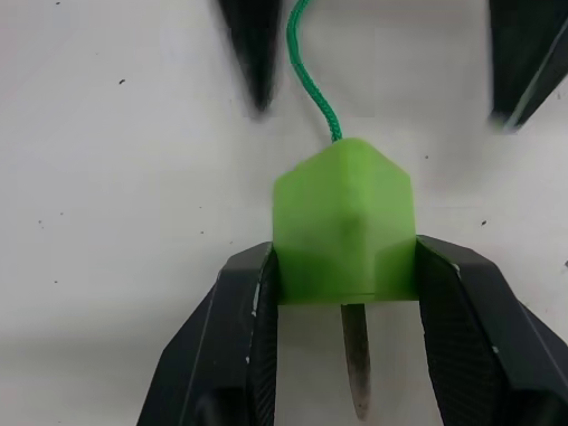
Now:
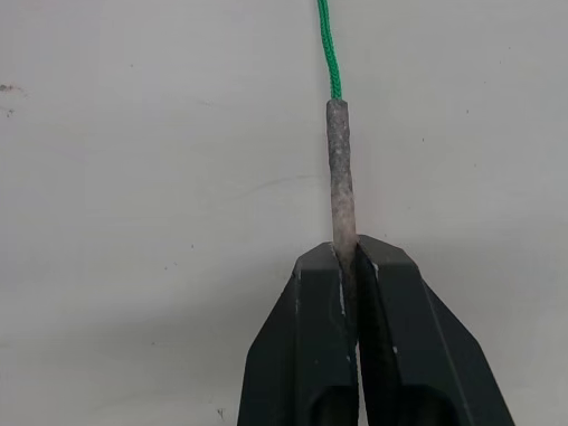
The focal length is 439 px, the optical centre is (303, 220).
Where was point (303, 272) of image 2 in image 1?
on the gripper
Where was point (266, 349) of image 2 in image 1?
on the gripper
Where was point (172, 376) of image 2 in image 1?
out of view
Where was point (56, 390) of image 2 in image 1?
out of view
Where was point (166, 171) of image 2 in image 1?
out of view
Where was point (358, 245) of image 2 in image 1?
on the gripper
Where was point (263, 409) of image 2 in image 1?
on the gripper
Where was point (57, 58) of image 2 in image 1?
out of view
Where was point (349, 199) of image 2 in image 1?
moved
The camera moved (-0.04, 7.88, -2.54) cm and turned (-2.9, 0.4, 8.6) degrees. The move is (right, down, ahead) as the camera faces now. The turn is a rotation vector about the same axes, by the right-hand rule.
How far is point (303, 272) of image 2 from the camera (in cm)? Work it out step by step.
Same point in image 1: it moves with the camera, so can't triangulate
Depth ≈ 7.6 cm
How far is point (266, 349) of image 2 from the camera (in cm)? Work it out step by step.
Same point in image 1: it moves with the camera, so can't triangulate
Depth ≈ 6.8 cm
